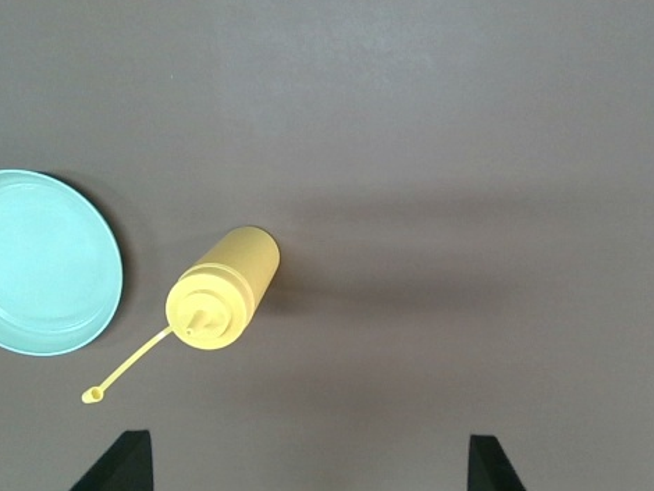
Find the depth of the yellow bottle near (224, 287). Answer in inches. Leave out the unit. 15.5
State the lateral offset of the yellow bottle near (224, 287) with respect to the gripper tips. Answer in inches. Leave out the unit. Count right as positive. -3.1
